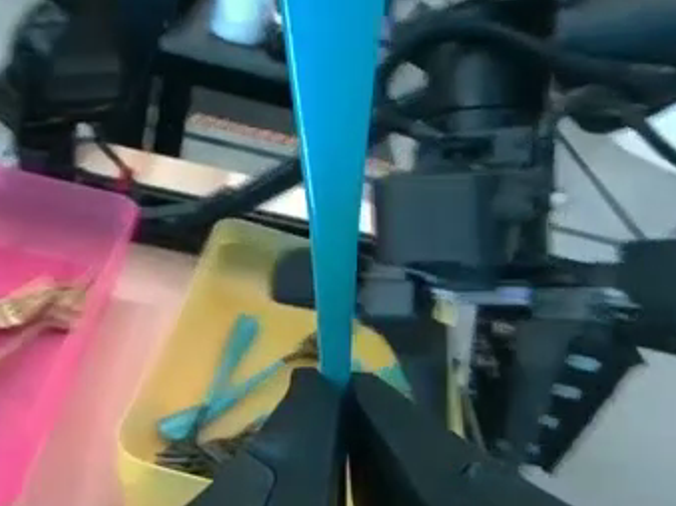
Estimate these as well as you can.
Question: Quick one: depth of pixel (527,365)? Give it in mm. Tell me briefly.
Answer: The estimated depth of pixel (527,365) from the camera is 265 mm.

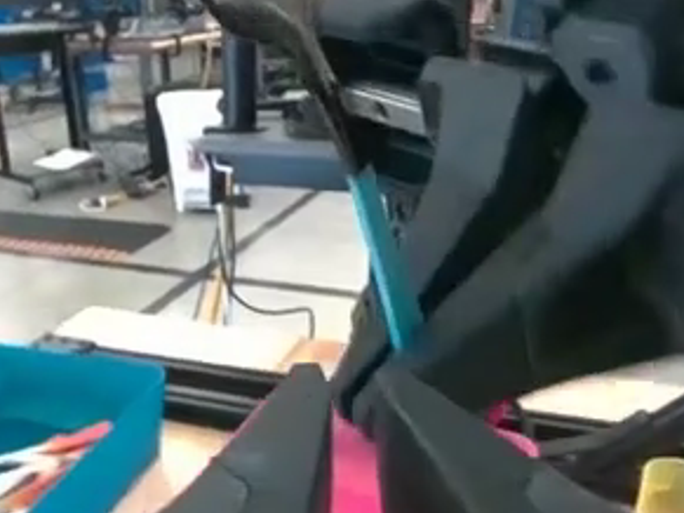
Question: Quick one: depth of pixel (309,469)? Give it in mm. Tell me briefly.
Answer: The estimated depth of pixel (309,469) from the camera is 73 mm.

